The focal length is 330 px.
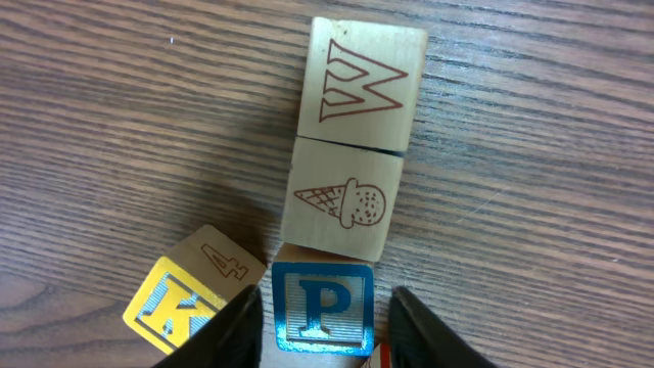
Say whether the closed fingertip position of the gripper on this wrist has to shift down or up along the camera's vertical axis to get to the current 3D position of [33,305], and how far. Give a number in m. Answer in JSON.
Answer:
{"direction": "down", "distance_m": 0.021}

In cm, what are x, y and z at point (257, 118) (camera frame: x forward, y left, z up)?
(11.9, 2.4, 2.3)

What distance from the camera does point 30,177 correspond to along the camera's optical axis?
13.6 centimetres

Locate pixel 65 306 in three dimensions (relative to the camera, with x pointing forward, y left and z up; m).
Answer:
(0.146, 0.115, -0.055)

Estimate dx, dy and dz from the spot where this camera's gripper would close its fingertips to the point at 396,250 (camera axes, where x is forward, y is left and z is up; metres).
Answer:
(0.027, -0.027, 0.010)

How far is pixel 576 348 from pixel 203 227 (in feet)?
0.476

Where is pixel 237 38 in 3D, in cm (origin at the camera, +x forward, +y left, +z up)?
(11.5, 3.0, 5.0)

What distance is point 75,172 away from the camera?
133mm

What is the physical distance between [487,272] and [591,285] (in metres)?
0.035

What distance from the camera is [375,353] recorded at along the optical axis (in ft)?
0.423

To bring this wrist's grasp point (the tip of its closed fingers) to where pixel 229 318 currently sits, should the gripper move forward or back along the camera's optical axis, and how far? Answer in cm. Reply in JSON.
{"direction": "back", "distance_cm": 2.3}

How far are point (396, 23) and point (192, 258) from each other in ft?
0.330

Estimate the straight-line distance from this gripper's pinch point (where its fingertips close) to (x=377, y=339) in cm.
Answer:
5.0

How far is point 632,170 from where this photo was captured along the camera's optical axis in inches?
4.21

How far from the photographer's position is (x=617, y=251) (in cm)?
11.2

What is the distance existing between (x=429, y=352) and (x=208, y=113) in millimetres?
103

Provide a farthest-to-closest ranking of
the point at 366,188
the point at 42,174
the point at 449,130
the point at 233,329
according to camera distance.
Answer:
the point at 42,174 → the point at 449,130 → the point at 366,188 → the point at 233,329

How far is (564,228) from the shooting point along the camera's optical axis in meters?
0.113

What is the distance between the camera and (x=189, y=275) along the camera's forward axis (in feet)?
0.328

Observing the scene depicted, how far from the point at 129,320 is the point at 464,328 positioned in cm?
11.8

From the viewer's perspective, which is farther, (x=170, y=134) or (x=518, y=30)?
(x=170, y=134)

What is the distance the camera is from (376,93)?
84mm

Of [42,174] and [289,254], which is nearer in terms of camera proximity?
[289,254]

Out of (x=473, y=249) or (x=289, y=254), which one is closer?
(x=289, y=254)

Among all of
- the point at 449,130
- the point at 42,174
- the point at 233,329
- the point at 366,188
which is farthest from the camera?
the point at 42,174

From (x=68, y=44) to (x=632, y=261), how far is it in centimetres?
21.6

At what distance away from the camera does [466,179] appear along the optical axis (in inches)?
4.49
